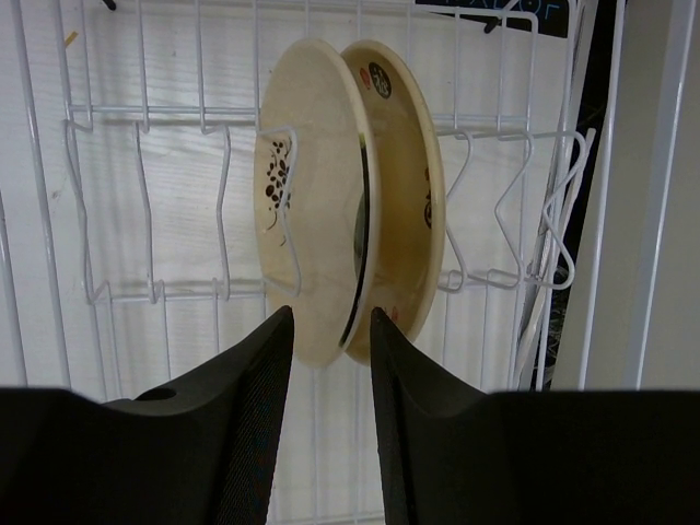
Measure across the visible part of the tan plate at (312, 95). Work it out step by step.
Real size ~ 13.3 cm
Edges: (316, 39), (316, 365)
Size in the image = 365 - 39 = 326 px
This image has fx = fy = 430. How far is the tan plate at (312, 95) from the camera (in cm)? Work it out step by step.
Depth = focal length * real size / size in the image = 430 * 13.3 / 326 = 17.5 cm
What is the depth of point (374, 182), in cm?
14.1
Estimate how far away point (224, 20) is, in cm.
25.6
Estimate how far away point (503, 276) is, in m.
0.316
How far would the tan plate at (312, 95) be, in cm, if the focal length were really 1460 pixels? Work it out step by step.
Depth = focal length * real size / size in the image = 1460 * 13.3 / 326 = 59.6 cm
